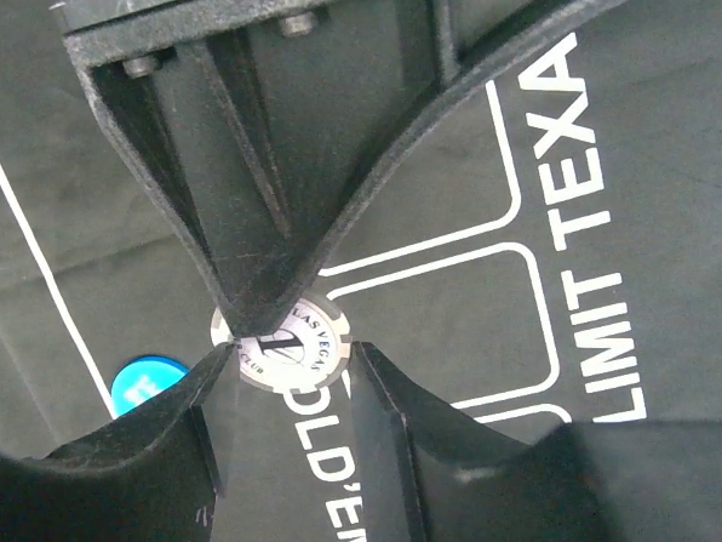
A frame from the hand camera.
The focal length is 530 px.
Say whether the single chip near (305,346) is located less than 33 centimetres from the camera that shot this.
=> yes
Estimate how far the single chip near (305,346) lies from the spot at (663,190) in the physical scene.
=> Around 15.9 centimetres, point to point.
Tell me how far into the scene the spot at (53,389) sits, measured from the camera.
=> 26.1 centimetres.
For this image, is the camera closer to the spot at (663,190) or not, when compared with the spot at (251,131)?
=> no
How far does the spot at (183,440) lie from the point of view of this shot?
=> Roughly 7.8 centimetres from the viewpoint.
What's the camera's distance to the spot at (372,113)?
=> 10.0 centimetres from the camera.
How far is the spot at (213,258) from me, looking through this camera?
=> Roughly 12.0 centimetres from the viewpoint.
